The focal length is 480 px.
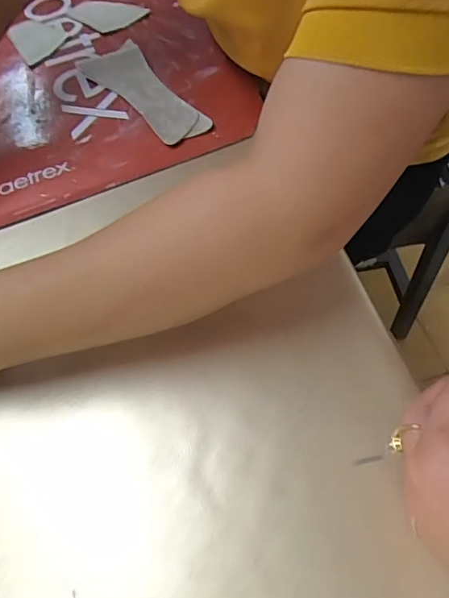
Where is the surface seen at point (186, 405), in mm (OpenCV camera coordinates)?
(-22, 63, 286)

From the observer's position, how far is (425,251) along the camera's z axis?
2.776ft

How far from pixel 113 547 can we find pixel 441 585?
16.3 cm

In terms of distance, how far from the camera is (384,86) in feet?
0.69

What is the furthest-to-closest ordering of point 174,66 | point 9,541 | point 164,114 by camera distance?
point 174,66, point 164,114, point 9,541

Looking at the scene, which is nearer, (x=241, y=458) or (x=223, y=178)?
(x=223, y=178)

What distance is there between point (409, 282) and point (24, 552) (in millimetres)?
852

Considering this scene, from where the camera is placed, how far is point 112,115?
434 mm

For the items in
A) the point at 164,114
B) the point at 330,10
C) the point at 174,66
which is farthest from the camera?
the point at 174,66

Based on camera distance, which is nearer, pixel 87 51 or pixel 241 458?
pixel 241 458

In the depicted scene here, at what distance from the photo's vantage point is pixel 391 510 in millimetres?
251

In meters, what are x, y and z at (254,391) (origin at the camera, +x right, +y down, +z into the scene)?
(0.018, 0.055, 0.287)

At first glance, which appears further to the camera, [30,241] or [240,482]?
[30,241]

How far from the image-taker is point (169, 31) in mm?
499

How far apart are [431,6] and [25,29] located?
0.48m

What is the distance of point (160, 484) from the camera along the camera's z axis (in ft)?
0.88

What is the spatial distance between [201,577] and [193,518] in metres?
0.03

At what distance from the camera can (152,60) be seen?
470 mm

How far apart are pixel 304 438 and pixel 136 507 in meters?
0.10

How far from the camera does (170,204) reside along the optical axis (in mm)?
239

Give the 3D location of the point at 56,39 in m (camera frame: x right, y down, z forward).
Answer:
(-0.181, -0.278, 0.500)

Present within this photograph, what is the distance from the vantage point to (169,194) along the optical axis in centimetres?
24.0

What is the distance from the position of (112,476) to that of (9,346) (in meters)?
0.09
